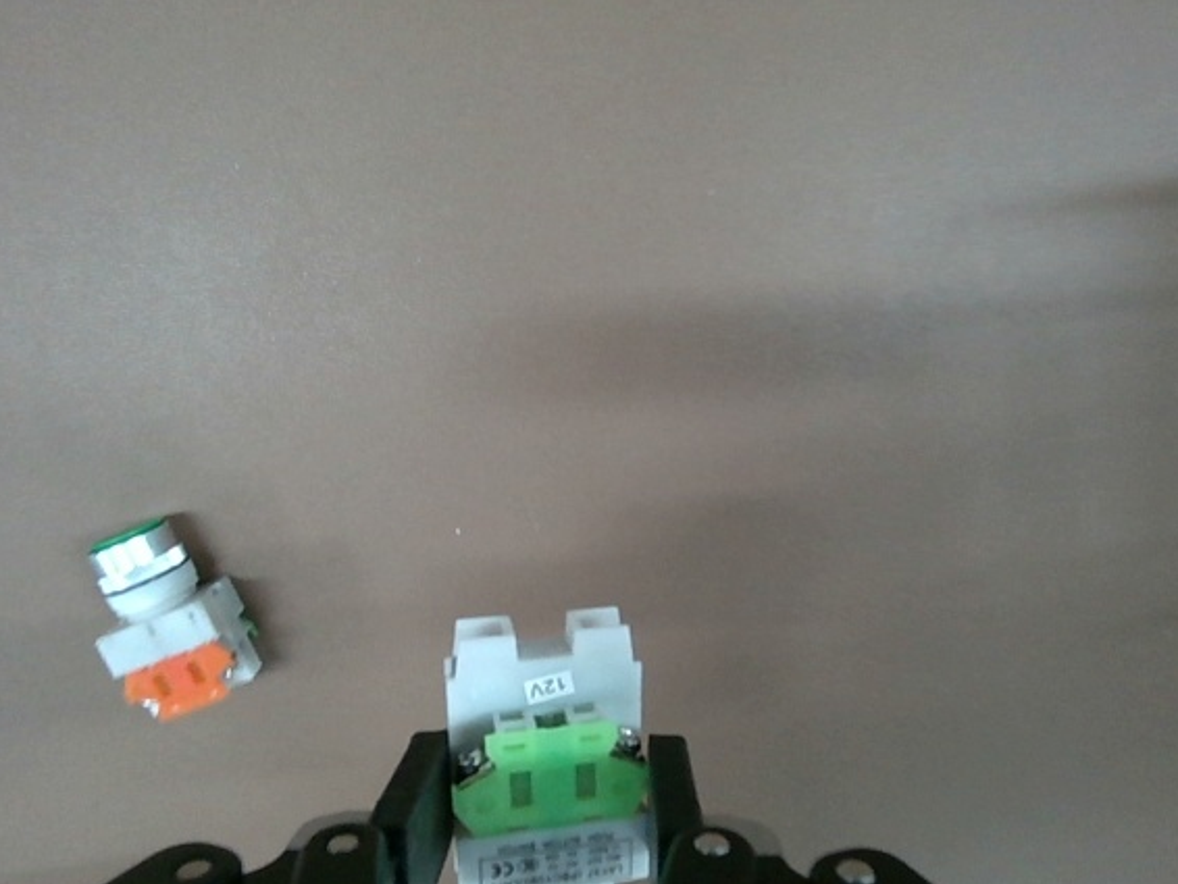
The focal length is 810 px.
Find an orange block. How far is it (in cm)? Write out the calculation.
Location: (182, 683)
Opposite edges: (134, 702), (231, 665)
Span in the image = sqrt((231 - 134)^2 + (702 - 665)^2) = 104 px
Actual span ≈ 3.4 cm
Depth = focal length * actual span / span in the image = 810 * 3.4 / 104 = 26.5 cm
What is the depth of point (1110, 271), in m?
0.301
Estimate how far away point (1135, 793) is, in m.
0.356
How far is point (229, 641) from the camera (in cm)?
26.8
